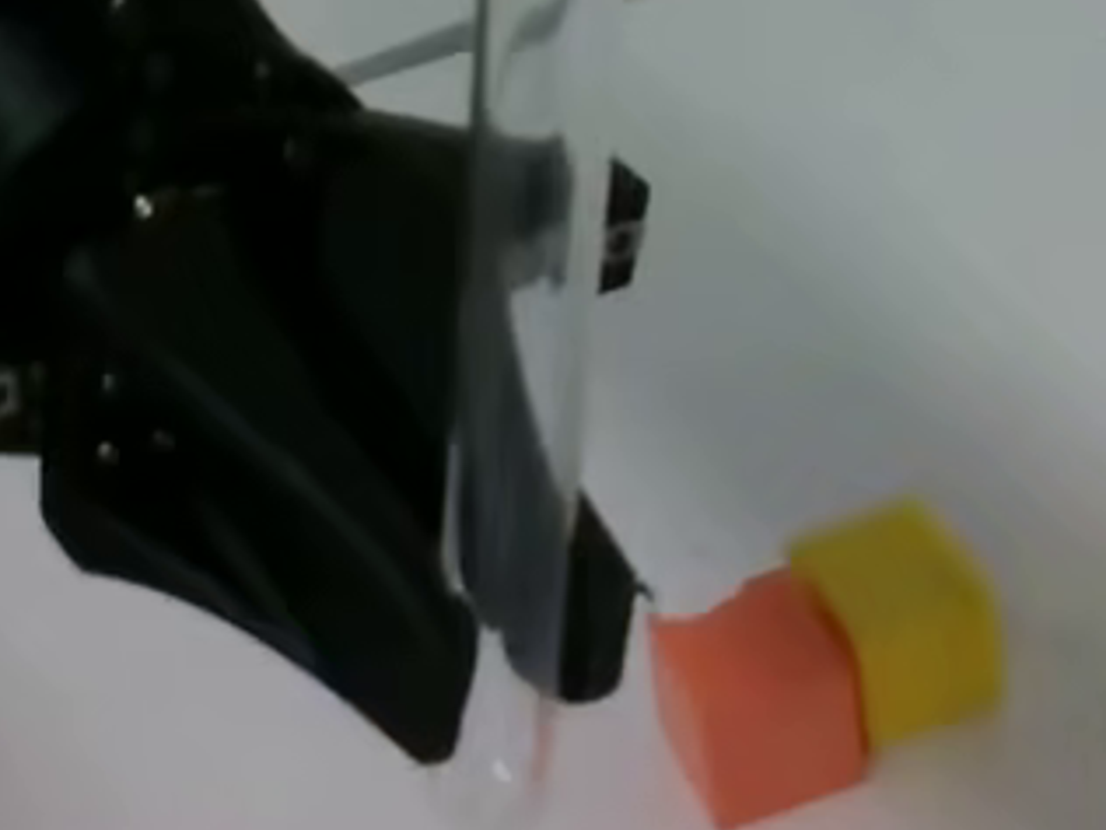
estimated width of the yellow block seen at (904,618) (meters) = 0.034
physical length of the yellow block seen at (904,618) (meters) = 0.051
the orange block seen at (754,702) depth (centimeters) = 45.8
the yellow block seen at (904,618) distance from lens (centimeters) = 46.6
